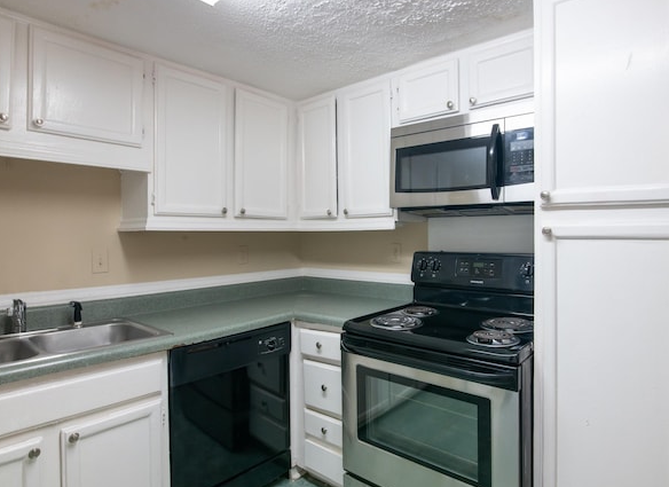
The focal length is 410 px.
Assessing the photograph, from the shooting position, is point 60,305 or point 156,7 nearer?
point 156,7

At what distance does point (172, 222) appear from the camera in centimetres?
203

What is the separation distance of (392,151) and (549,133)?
2.88ft

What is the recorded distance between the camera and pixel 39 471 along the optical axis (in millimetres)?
1379

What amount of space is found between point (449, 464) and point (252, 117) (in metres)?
2.01

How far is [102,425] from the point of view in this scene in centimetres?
151

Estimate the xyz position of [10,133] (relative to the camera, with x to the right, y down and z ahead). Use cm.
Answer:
(-123, -42, 157)

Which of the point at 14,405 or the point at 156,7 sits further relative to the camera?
the point at 156,7

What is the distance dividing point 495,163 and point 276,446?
5.70 ft

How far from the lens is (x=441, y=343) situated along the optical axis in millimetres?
1518

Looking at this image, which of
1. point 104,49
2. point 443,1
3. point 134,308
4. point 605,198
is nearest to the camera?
point 605,198

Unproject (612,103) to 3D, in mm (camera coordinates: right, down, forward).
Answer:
(871, -438, 1269)

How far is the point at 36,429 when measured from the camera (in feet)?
4.51

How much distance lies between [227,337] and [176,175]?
0.84 meters

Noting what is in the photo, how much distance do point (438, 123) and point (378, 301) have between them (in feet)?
3.54

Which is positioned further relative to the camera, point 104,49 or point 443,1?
point 104,49

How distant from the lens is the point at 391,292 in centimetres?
249

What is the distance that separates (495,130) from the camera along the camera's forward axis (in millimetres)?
1744

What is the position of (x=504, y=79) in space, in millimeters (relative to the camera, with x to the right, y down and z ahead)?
(737, -709, 1760)

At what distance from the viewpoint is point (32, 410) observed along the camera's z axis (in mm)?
1358

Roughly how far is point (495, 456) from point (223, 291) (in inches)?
68.3

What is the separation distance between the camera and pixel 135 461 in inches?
63.1

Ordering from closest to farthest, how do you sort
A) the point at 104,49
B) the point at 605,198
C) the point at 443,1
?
1. the point at 605,198
2. the point at 443,1
3. the point at 104,49
